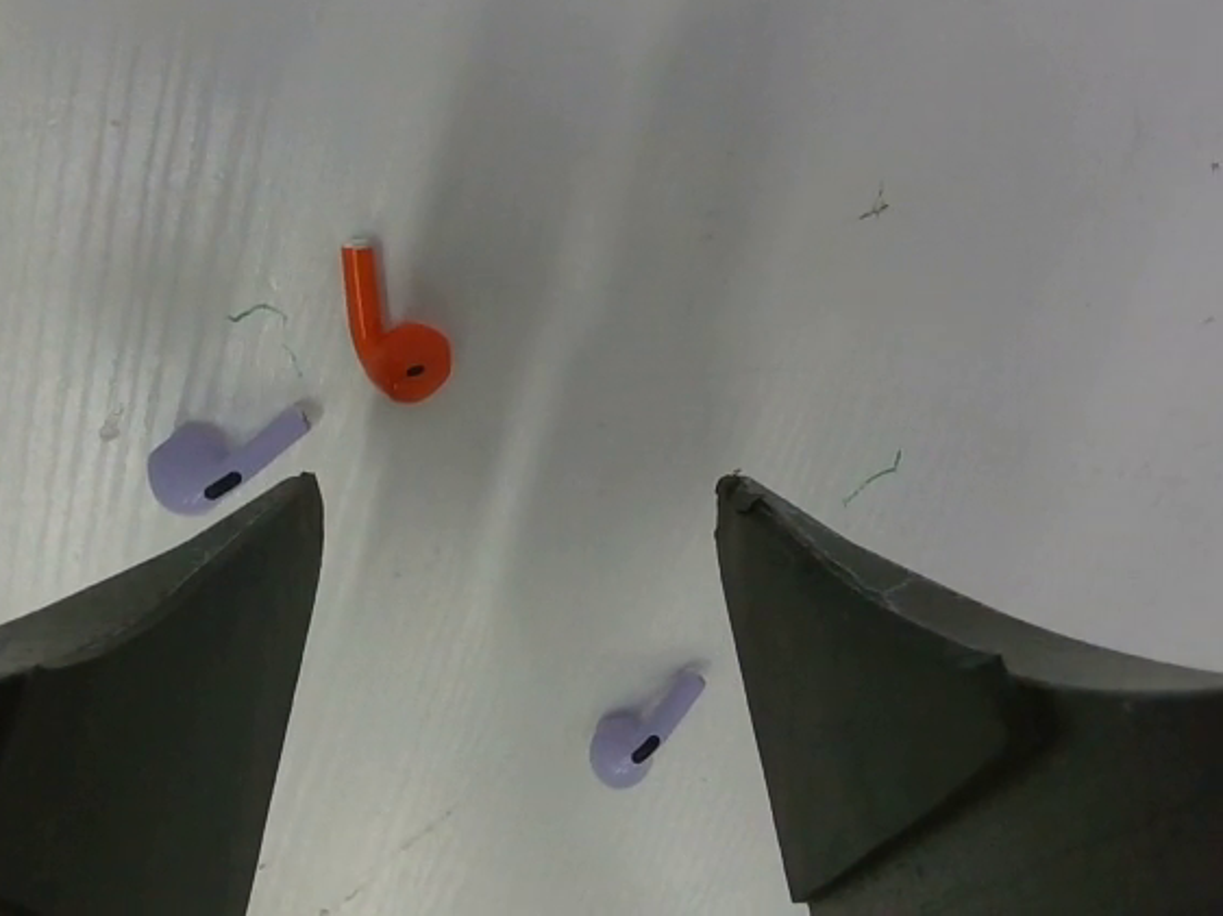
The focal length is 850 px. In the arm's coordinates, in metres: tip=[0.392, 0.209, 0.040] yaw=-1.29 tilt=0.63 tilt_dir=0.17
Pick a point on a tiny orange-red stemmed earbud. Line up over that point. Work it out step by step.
Tiny orange-red stemmed earbud: at (405, 360)
Where the gripper would land: (507, 442)
Offset right in the picture ~ -0.019 m
Offset up in the picture ~ 0.020 m
Picture right, in the arm's axes = (cos(yaw), sin(yaw)) = (cos(-1.29), sin(-1.29)) = (0.277, -0.961)
Picture up, in the arm's axes = (-sin(yaw), cos(yaw)) = (0.961, 0.277)
Move = offset right * picture right + offset up * picture up = -0.019 * (0.277, -0.961) + 0.020 * (0.961, 0.277) = (0.014, 0.024) m
New position = tip + move = (0.392, 0.209) + (0.014, 0.024) = (0.406, 0.233) m
Length of the move = sqrt(0.014**2 + 0.024**2) = 0.028 m
Lined up before the move (within 0.02 m)? 0.028 >= 0.02, so no
